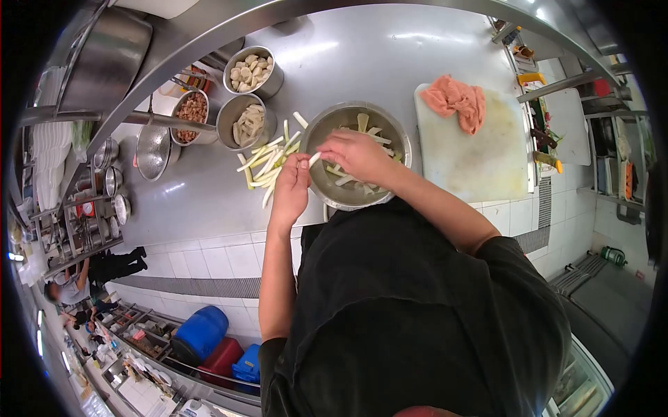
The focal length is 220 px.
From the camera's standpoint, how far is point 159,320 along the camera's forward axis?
6.305ft

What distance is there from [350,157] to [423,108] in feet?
1.040

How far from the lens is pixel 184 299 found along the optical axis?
189.1 cm

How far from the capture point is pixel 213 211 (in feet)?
4.477

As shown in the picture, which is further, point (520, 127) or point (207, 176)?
point (207, 176)

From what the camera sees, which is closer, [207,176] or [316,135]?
[316,135]

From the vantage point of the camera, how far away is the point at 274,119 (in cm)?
56.6

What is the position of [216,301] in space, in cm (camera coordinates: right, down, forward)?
(-118.9, 86.2, 179.0)

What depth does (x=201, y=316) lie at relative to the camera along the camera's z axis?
1559mm

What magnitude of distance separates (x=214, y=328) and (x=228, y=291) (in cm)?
42.4

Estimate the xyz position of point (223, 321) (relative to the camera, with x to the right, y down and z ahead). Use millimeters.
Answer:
(-1169, 1103, 1823)

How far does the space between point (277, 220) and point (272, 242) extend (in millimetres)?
41

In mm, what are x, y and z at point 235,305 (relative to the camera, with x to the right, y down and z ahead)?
(-950, 861, 1764)

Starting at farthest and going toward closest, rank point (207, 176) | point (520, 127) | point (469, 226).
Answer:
point (207, 176) → point (520, 127) → point (469, 226)

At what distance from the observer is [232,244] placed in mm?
1682

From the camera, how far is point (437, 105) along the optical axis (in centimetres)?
46.1

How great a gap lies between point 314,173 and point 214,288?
6.343ft

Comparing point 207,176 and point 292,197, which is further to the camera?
point 207,176

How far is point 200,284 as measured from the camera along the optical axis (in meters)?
1.855

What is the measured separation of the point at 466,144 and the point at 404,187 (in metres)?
0.310

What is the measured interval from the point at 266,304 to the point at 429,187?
0.382 meters

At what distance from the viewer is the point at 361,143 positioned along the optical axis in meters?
0.338

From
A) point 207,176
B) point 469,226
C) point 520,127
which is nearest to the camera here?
point 469,226
